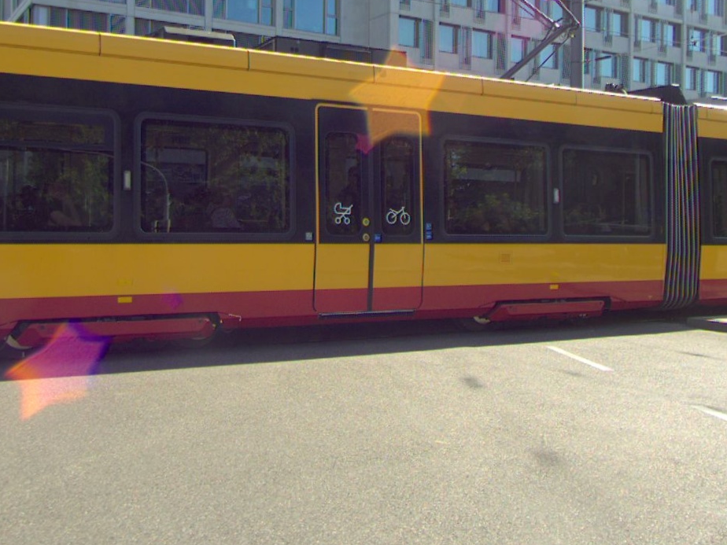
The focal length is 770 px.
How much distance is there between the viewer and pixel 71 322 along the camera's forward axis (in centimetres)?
750

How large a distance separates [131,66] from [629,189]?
7.68m

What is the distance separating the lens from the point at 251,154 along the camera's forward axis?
847 cm

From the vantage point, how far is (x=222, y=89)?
8.20 meters

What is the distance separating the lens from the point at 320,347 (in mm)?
8875

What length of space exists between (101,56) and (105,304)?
8.02ft

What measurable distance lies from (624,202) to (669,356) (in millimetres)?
3427

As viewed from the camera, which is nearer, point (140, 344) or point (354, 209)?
point (140, 344)

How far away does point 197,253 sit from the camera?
322 inches

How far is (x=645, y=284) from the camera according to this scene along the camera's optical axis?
1221cm

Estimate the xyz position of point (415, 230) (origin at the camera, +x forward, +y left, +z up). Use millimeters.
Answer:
(9808, -619, 503)

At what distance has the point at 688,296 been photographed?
12.8 m

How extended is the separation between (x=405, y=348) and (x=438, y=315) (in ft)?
5.71

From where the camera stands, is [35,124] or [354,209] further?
[354,209]

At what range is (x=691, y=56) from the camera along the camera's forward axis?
5978 centimetres

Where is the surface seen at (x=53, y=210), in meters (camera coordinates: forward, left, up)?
(7.42, 3.09, 0.59)

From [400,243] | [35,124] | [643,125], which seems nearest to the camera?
[35,124]

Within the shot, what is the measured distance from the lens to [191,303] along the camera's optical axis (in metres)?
8.21

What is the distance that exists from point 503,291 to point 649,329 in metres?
1.95

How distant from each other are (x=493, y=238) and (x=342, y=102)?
2.78 metres

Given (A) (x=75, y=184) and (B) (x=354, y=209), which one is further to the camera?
(B) (x=354, y=209)

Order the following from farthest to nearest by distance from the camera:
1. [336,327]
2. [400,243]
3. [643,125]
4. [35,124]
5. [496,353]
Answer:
[643,125] > [336,327] > [400,243] > [496,353] > [35,124]

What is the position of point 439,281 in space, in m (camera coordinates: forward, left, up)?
(9.98, -0.92, -0.10)
